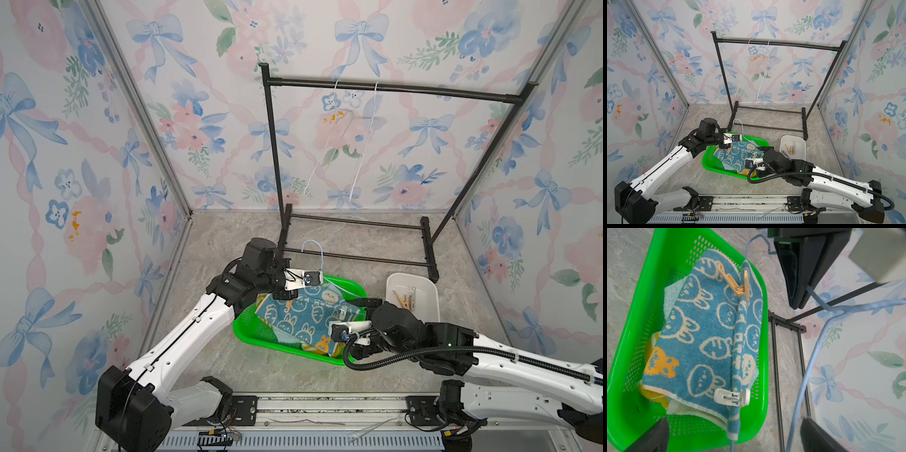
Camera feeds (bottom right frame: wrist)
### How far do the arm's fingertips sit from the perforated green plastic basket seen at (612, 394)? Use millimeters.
It measures 146 mm.

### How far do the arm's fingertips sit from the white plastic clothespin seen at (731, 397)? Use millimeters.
It measures 58 mm.

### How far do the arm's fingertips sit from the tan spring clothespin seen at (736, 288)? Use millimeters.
It measures 184 mm.

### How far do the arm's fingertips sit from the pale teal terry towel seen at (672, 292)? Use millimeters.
It measures 236 mm.

